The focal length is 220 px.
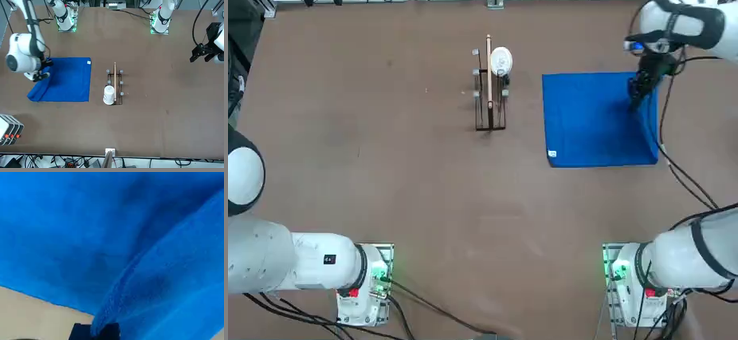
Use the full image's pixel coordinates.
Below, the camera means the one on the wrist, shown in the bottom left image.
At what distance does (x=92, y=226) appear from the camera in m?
0.266

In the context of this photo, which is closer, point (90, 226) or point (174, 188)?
point (174, 188)

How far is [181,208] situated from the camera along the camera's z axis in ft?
0.786

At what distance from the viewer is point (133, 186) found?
23.6 centimetres

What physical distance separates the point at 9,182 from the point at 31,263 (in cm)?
10.8

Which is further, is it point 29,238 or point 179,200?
point 29,238

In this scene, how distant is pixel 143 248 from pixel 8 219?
6.75 inches

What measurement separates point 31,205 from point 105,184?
93mm

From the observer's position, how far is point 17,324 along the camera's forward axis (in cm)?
38.2

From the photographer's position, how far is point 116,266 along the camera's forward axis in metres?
0.288

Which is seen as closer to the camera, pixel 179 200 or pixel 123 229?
pixel 179 200

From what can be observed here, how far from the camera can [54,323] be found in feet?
1.202

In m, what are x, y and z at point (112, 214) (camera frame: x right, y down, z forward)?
(0.001, -0.046, 0.255)

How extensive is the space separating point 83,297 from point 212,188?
0.703 feet

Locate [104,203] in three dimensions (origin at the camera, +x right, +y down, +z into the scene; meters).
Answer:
(-0.008, -0.058, 0.250)

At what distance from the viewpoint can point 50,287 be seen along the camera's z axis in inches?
12.68

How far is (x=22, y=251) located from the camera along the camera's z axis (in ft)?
0.979
